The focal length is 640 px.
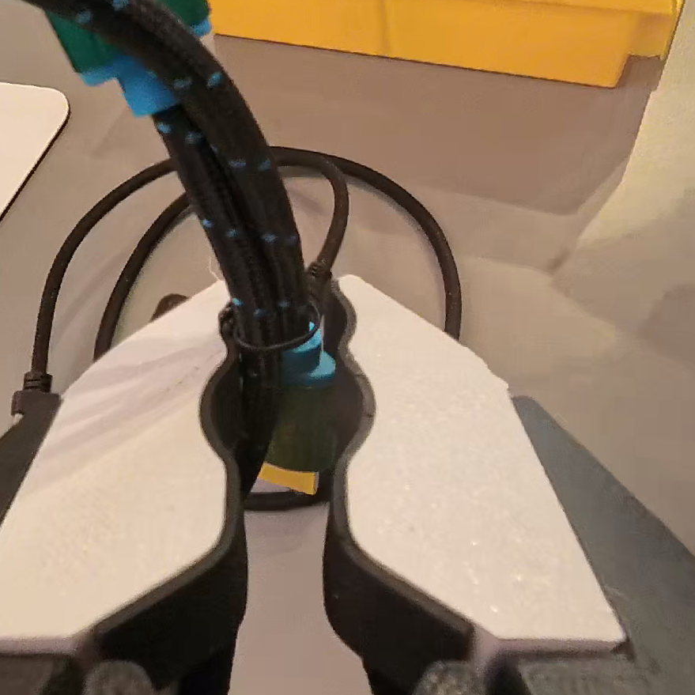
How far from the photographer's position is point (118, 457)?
0.08 m

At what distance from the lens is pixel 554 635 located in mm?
65

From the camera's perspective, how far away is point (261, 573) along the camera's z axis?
26.5 centimetres

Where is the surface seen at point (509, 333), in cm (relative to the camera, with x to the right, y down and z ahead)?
(7.3, -0.7, 30.4)

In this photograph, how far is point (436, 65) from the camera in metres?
0.39

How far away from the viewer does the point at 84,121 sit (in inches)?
16.34

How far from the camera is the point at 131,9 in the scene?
0.07 m

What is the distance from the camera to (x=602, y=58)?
345 mm

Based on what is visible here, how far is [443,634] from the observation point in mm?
65

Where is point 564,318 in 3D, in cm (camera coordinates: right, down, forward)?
(9.8, -1.4, 30.4)

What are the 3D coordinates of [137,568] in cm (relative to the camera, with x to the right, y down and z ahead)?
(-2.3, 2.4, 6.7)

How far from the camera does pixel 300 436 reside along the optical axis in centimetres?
12.5
